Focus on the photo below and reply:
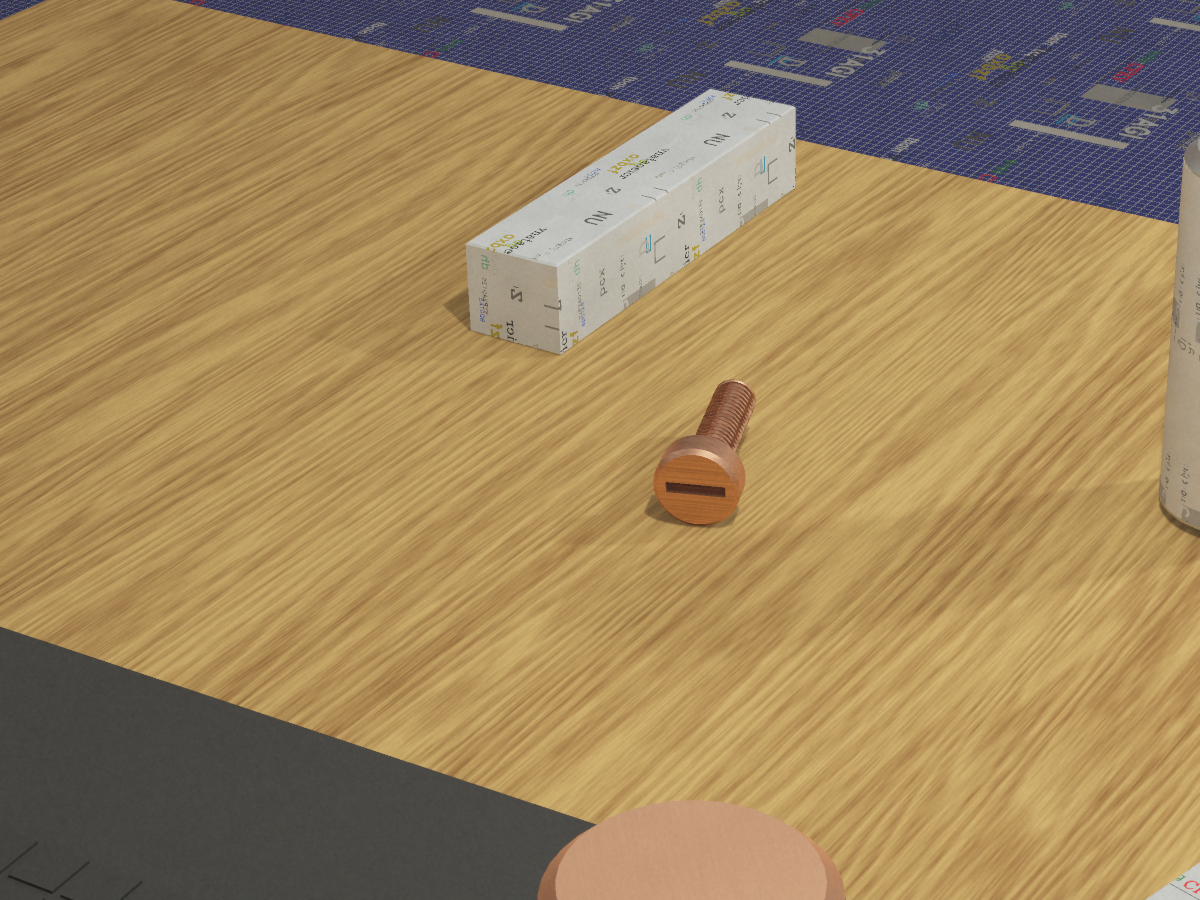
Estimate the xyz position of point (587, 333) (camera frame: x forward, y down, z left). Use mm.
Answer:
(1099, -45, 5)

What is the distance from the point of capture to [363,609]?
0.93 m

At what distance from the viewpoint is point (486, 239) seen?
1090mm

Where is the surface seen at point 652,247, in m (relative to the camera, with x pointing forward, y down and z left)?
(1.126, -0.081, -0.021)

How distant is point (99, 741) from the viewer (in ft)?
2.78

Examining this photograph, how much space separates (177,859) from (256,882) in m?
0.03

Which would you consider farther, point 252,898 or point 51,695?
point 51,695

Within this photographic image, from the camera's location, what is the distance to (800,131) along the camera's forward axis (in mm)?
3037

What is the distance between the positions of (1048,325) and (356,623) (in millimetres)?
325

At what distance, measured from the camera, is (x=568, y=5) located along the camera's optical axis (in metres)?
3.40

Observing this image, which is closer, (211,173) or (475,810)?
(475,810)

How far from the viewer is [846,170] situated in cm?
123.4

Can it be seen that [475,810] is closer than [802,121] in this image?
Yes

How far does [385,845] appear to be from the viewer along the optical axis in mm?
798

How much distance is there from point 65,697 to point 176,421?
0.20 m

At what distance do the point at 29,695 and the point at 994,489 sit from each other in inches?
13.41

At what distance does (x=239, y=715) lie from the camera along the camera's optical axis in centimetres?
85.7
